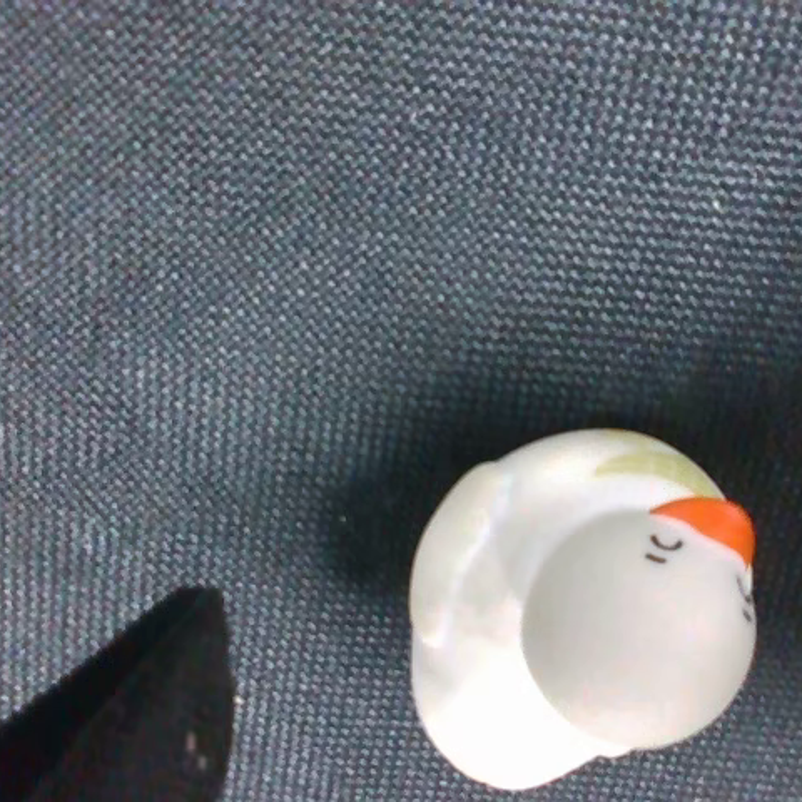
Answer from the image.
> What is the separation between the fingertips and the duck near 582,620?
~0.5in.
